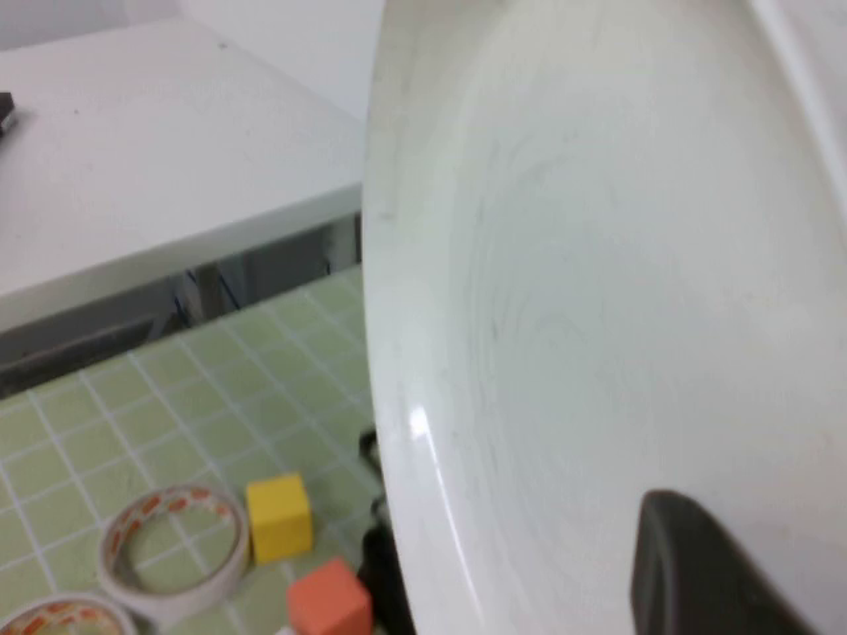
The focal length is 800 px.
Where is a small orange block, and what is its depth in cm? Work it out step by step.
Location: (327, 602)
Opposite edges: (287, 596), (368, 596)
Apparent size = 368 - 287 = 81 px
True size: about 4.4 cm
Distance from the camera = focal length * true size / apparent size = 800 * 4.4 / 81 = 43.5 cm
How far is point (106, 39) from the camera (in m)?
1.208
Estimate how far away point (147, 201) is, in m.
0.823
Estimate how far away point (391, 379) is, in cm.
24.0
